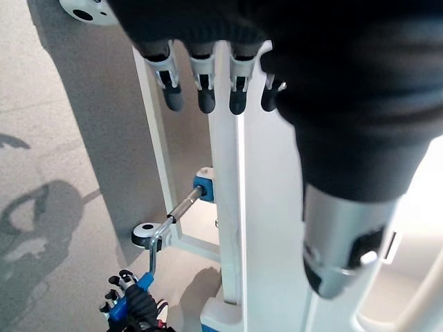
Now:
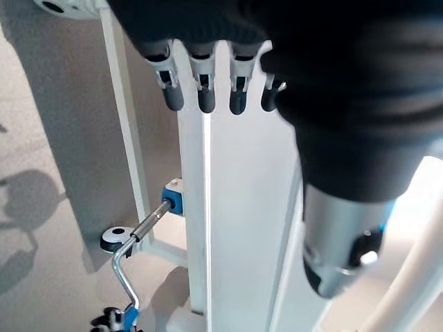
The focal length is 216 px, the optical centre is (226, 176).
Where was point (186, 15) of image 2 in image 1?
on the gripper
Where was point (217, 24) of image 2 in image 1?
on the gripper
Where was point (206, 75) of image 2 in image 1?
on the gripper
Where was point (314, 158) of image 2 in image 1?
on the gripper
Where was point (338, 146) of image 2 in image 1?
on the gripper
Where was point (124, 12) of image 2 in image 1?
on the gripper
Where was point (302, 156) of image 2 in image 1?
on the gripper
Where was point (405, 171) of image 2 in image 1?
on the gripper
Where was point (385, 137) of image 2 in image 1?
on the gripper
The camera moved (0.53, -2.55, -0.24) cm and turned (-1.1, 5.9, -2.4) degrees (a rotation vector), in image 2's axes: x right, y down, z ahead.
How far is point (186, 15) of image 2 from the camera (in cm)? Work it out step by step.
In image 1: it moves with the camera, so can't triangulate
Depth ≈ 6.0 cm
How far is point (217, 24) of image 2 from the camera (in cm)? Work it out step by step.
In image 1: it moves with the camera, so can't triangulate
Depth ≈ 6.0 cm
